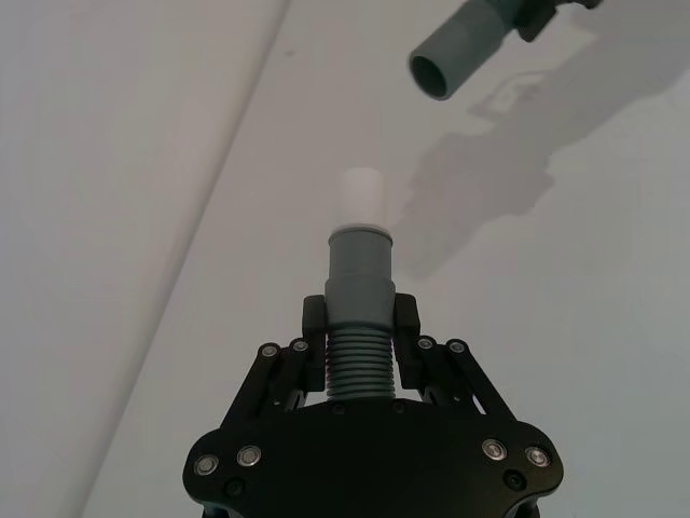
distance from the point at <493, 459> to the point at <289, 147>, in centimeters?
Around 38.2 centimeters, point to point.

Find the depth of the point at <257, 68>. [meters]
I'd estimate 0.536 meters.

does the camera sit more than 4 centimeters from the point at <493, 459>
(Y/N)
Y.

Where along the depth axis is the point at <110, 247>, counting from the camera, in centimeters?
The camera is 41.1 centimeters from the point at <110, 247>.

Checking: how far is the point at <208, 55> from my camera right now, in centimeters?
That's 50.5 centimeters.

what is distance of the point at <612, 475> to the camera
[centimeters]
22.9 centimeters.

